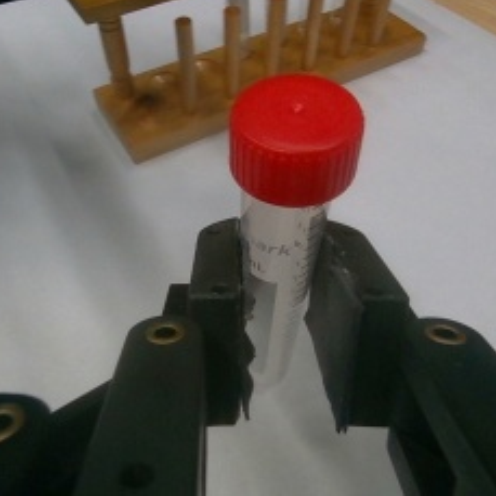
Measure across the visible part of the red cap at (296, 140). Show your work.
True size ~ 2.0 cm
Edges: (296, 74), (296, 206)
Apparent size = 206 - 74 = 132 px
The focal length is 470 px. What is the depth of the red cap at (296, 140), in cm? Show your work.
Distance = focal length * true size / apparent size = 470 * 2.0 / 132 = 7.1 cm
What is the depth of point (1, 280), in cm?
23.8
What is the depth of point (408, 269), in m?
0.240
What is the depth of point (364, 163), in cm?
28.8
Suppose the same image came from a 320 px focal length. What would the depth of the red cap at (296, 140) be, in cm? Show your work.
Distance = focal length * true size / apparent size = 320 * 2.0 / 132 = 4.8 cm
